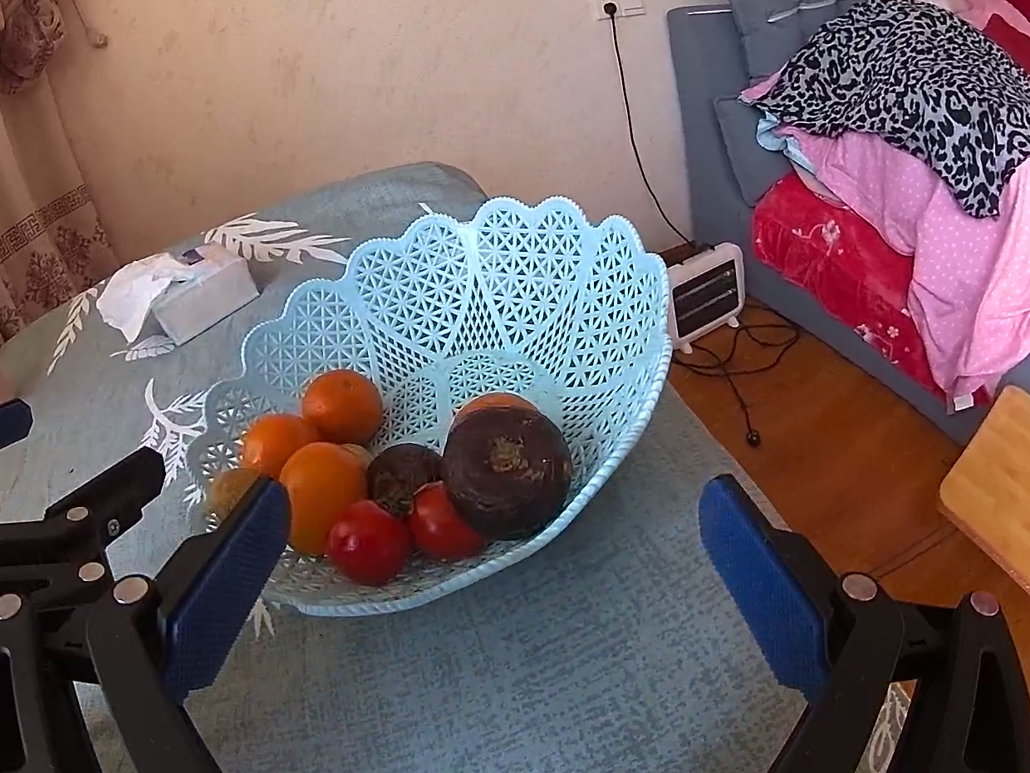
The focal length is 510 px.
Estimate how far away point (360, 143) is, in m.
1.221
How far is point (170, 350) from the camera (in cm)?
38.7
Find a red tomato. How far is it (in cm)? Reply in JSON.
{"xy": [369, 542], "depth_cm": 15.1}
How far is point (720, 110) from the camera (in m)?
1.233
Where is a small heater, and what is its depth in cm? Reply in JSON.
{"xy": [705, 283], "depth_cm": 127.6}
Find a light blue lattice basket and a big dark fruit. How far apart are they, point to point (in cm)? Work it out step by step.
Light blue lattice basket: at (544, 306), depth ≈ 25.0 cm
Big dark fruit: at (507, 470), depth ≈ 14.6 cm
Offset in the image plane ≈ 5.9 cm
Depth offset = 25.0 - 14.6 = 10.4 cm
Straight-line distance = sqrt(offset in the image plane^2 + depth offset^2) = sqrt(5.9^2 + 10.4^2) = 12.0 cm
